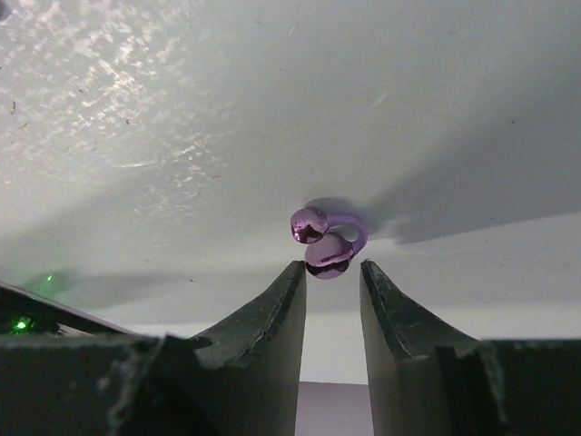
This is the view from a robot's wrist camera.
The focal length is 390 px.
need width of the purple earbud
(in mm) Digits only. 23
